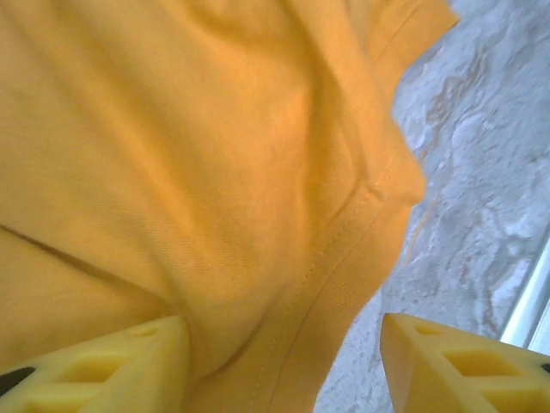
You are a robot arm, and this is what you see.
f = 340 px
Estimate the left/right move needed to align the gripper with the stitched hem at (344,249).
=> The side-to-side move that centers the gripper on the stitched hem at (344,249) is 2.2 centimetres right.
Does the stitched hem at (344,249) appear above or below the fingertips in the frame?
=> The stitched hem at (344,249) appears above the fingertips in the frame.
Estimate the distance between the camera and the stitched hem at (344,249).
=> From the lens, the stitched hem at (344,249) is about 12.2 centimetres away.
